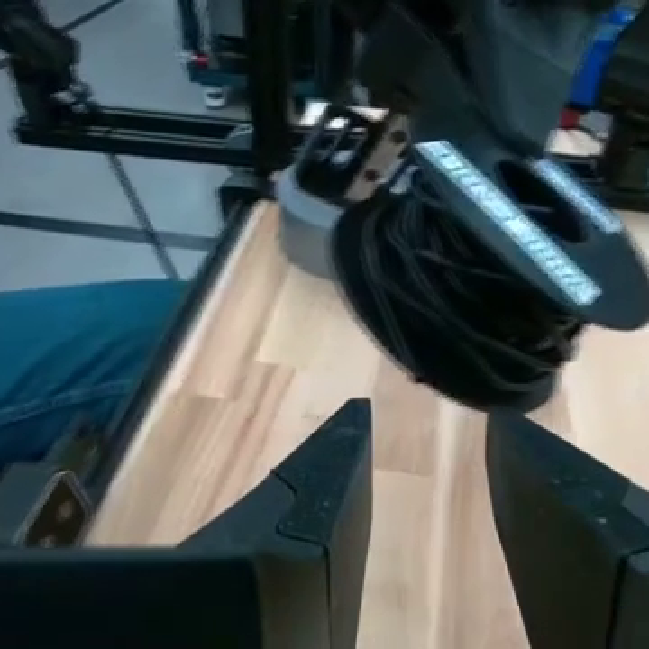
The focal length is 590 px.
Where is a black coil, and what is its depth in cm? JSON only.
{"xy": [473, 330], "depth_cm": 11.3}
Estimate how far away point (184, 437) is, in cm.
35.6
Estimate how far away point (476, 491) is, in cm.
34.1
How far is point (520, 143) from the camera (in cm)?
13.4
